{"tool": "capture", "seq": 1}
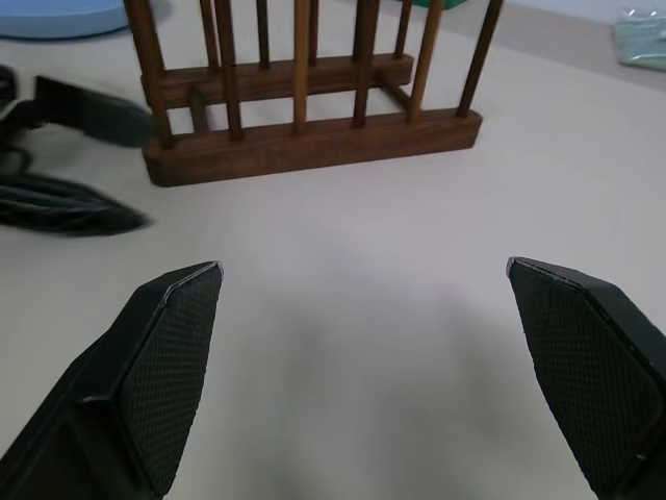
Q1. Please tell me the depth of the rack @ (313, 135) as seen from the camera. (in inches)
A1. 9.7 inches from the camera.

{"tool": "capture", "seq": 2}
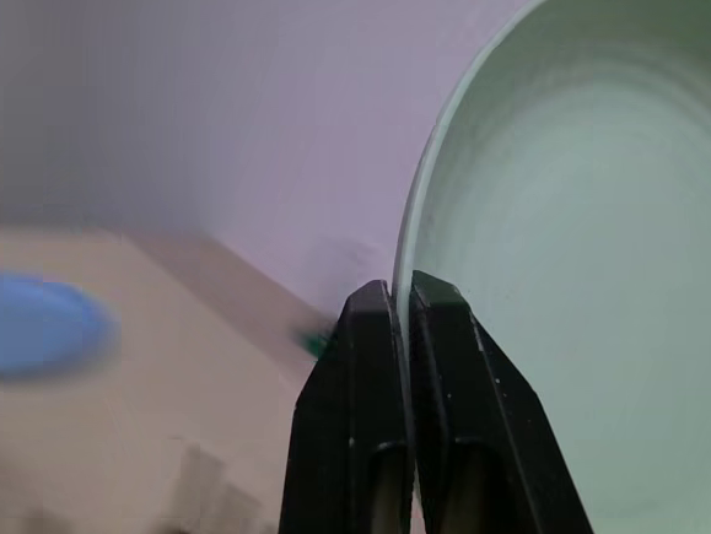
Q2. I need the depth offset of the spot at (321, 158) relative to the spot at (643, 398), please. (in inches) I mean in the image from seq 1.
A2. About 7.9 inches.

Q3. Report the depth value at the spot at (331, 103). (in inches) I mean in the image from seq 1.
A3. Close to 13.2 inches.

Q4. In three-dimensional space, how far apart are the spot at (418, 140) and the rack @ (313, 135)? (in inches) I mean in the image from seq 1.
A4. Close to 2.9 inches.

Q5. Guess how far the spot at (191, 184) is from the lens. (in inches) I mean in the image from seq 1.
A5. Roughly 9.6 inches from the viewpoint.

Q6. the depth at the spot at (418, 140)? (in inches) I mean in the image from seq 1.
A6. About 10.7 inches.

